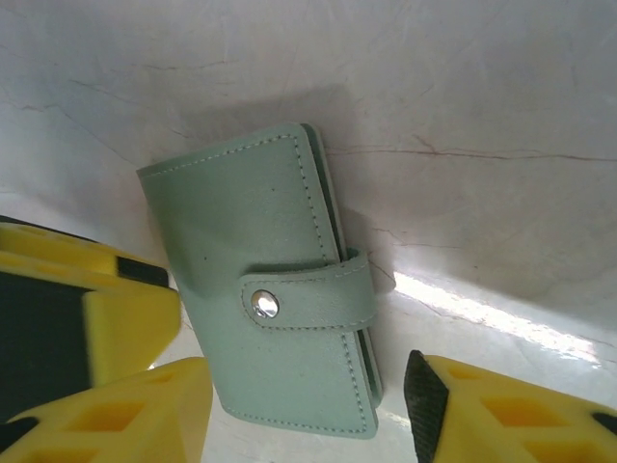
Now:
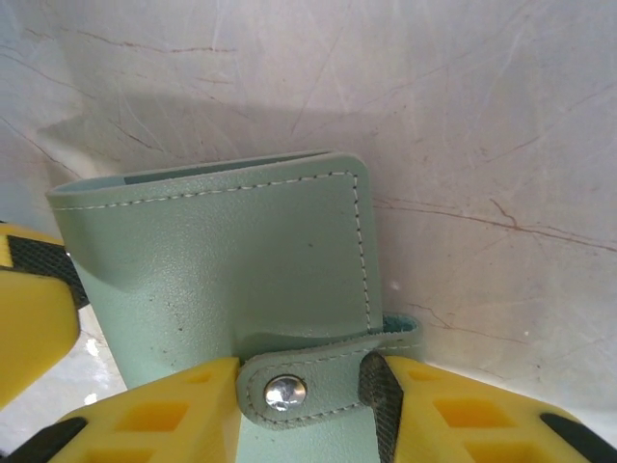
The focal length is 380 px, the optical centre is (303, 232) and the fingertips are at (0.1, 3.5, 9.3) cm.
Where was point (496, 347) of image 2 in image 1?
[441, 256]
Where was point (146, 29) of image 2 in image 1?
[182, 56]
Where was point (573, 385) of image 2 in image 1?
[504, 278]
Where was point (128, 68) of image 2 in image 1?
[173, 84]
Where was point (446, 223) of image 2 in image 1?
[387, 158]
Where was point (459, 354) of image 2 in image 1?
[416, 266]
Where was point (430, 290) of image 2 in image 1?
[386, 214]
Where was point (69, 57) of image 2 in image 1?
[136, 83]
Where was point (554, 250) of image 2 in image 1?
[464, 165]
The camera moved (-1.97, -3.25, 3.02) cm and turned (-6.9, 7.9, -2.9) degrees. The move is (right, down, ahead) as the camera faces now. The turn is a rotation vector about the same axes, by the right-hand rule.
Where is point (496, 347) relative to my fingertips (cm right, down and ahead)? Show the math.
Same point in image 1: (441, 256)
Lens distortion: small
Corrected for the turn = (441, 256) rotated by (6.9, -7.9, 2.9) degrees = (384, 215)
Disparity in y = 215 - 347 = -132 px
Pixels from centre = 215 - 232 = -17 px
Depth = (focal length * move down - pixels from centre * move ahead) / disparity = (380 * (-3.25) - (-17) * 3.02) / (-132) = (-1235 - (-51.34)) / (-132) = -1183.66 / (-132) = 9.0 cm
Right of the camera = (x - centre x) * depth / focal length = (496 - 303) * 9.0 / 380 = 4.6 cm
Down from the camera = (y - centre y) * depth / focal length = (347 - 232) * 9.0 / 380 = 2.7 cm
From the fingertips = (right, down, depth) - fingertips = (4.6, 2.7, 9.0) - (0.1, 3.5, 9.3) = (4.5, -0.8, -0.3) cm
Between the fingers? maybe
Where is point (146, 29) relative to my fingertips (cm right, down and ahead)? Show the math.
Same point in image 1: (182, 56)
Lens distortion: small
Corrected for the turn = (182, 56) rotated by (6.9, -7.9, 2.9) degrees = (122, -24)
Disparity in y = -24 - 29 = -53 px
Pixels from centre = -24 - 232 = -256 px
Depth = (focal length * move down - pixels from centre * move ahead) / disparity = (380 * (-3.25) - (-256) * 3.02) / (-53) = (-1235 - (-773.12)) / (-53) = -461.88 / (-53) = 8.7 cm
Right of the camera = (x - centre x) * depth / focal length = (146 - 303) * 8.7 / 380 = -3.6 cm
Down from the camera = (y - centre y) * depth / focal length = (29 - 232) * 8.7 / 380 = -4.6 cm
From the fingertips = (right, down, depth) - fingertips = (-3.6, -4.6, 8.7) - (0.1, 3.5, 9.3) = (-3.7, -8.1, -0.6) cm
Between the fingers? no
